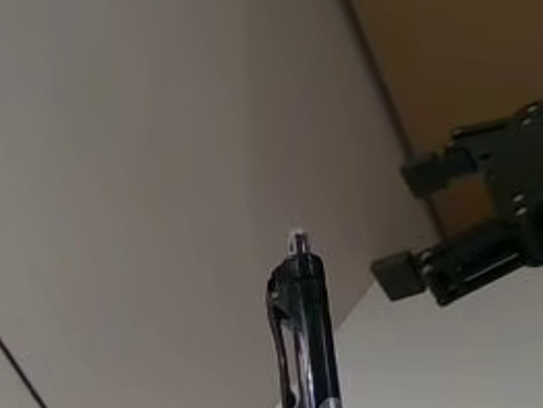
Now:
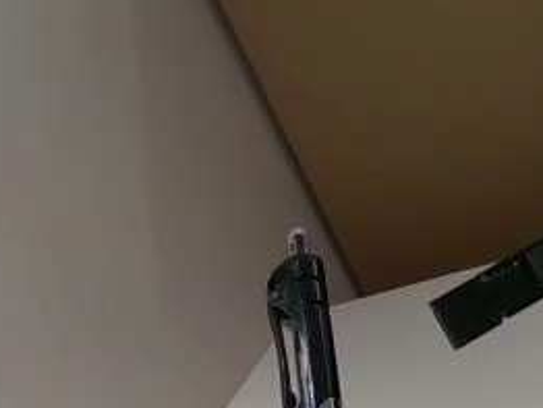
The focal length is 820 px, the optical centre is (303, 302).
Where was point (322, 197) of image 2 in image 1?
[421, 151]
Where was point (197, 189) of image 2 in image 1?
[297, 136]
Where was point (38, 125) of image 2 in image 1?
[145, 64]
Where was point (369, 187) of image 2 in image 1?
hidden
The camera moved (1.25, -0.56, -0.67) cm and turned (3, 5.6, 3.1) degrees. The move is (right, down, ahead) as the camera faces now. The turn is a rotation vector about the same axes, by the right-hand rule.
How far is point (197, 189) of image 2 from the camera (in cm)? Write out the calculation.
Same point in image 1: (297, 136)
Lens distortion: small
With the camera's turn undone = (297, 136) rotated by (-3, -5.6, -3.1) degrees = (209, 182)
Parallax in x = 209 - 197 = 12 px
Pixels from centre = 209 - 303 = -94 px
Depth = (focal length × move right - pixels from centre × move ahead) / parallax = (820 × 1.25 - (-94) × (-0.67)) / 12 = (1025 - 62.98) / 12 = 962.02 / 12 = 80.2 cm
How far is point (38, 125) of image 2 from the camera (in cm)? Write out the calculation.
Same point in image 1: (145, 64)
Lens distortion: small
With the camera's turn undone = (145, 64) rotated by (-3, -5.6, -3.1) degrees = (51, 116)
Parallax in x = 51 - 38 = 13 px
Pixels from centre = 51 - 303 = -252 px
Depth = (focal length × move right - pixels from centre × move ahead) / parallax = (820 × 1.25 - (-252) × (-0.67)) / 13 = (1025 - 168.84) / 13 = 856.16 / 13 = 65.9 cm
